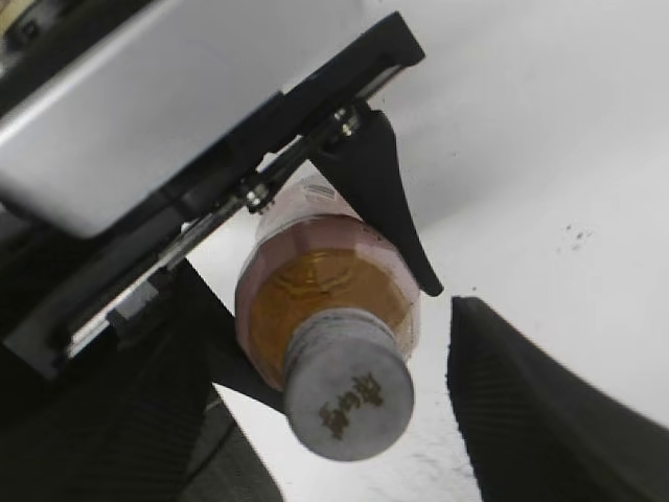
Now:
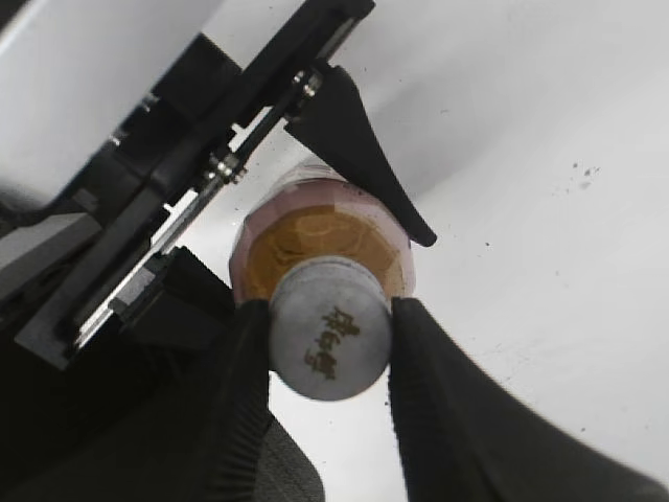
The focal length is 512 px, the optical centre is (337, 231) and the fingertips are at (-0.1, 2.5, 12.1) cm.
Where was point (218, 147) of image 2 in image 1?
[251, 175]
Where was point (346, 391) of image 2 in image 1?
[346, 454]
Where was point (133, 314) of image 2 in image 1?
[131, 330]
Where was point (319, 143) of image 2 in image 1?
[347, 185]
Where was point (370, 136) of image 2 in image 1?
[399, 187]
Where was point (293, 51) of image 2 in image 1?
[338, 89]
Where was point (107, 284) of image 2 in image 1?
[106, 294]
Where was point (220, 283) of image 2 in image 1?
[220, 306]
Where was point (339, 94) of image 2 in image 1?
[377, 141]
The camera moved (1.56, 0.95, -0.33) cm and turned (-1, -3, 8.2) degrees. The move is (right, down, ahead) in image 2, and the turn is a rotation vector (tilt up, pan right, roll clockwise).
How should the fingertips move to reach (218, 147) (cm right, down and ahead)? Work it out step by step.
Match in image 1: (251, 175)
Lens distortion: small
With the camera's turn undone = (251, 175) rotated by (1, 3, -8.2) degrees = (270, 177)
Disparity in x = 270 - 218 = 52 px
Pixels from centre = 270 - 337 = -67 px
Depth = (focal length · move right - pixels from centre · move ahead) / disparity = (512 · 1.56 - (-67) · (-0.33)) / 52 = (798.72 - 22.11) / 52 = 776.61 / 52 = 14.9 cm
Right of the camera = (x - centre x) · depth / focal length = (218 - 337) · 14.9 / 512 = -3.5 cm
Down from the camera = (y - centre y) · depth / focal length = (147 - 231) · 14.9 / 512 = -2.4 cm
Offset = (right, down, depth) - fingertips = (-3.5, -2.4, 14.9) - (-0.1, 2.5, 12.1) = (-3.4, -4.9, 2.8) cm
If I closed now, would that point be between the fingertips? no
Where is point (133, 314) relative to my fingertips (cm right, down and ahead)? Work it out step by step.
Match in image 1: (131, 330)
Lens distortion: small
With the camera's turn undone = (131, 330) rotated by (1, 3, -8.2) degrees = (177, 345)
Disparity in x = 177 - 133 = 44 px
Pixels from centre = 177 - 337 = -160 px
Depth = (focal length · move right - pixels from centre · move ahead) / disparity = (512 · 1.56 - (-160) · (-0.33)) / 44 = (798.72 - 52.8) / 44 = 745.92 / 44 = 17.0 cm
Right of the camera = (x - centre x) · depth / focal length = (133 - 337) · 17.0 / 512 = -6.8 cm
Down from the camera = (y - centre y) · depth / focal length = (314 - 231) · 17.0 / 512 = 2.8 cm
Offset = (right, down, depth) - fingertips = (-6.8, 2.8, 17.0) - (-0.1, 2.5, 12.1) = (-6.7, 0.3, 4.9) cm
If I closed now, would that point be between the fingertips? no
